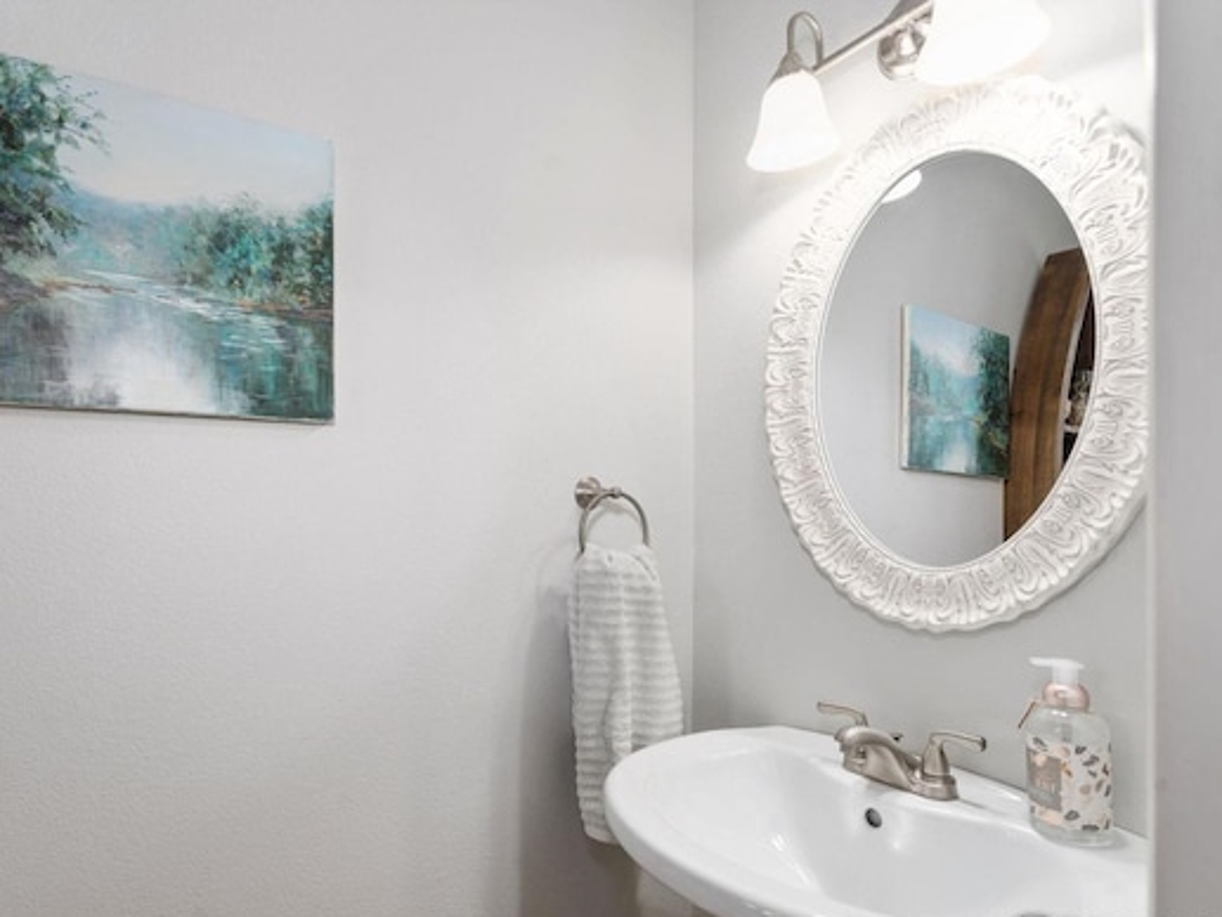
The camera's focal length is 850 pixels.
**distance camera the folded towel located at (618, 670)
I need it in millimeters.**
1244mm

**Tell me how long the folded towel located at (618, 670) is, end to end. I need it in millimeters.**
429mm

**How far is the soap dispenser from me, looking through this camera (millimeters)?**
893mm

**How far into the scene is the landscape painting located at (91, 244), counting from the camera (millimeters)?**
1019mm

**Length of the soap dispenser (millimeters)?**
199mm

